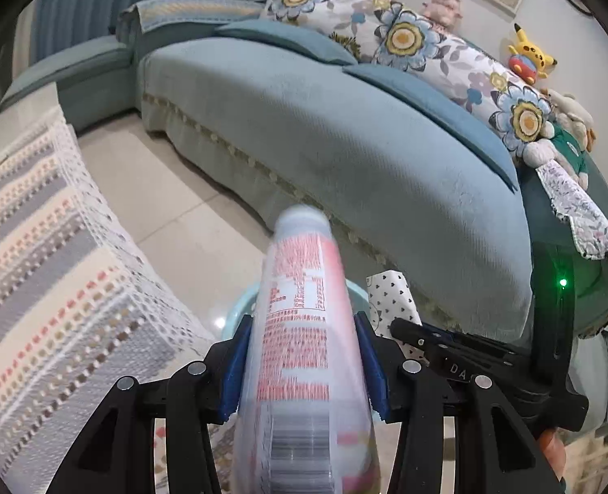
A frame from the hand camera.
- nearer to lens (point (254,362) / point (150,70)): Point (254,362).
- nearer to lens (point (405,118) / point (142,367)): Point (142,367).
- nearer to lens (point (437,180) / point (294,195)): Point (437,180).
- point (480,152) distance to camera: 58 centimetres.
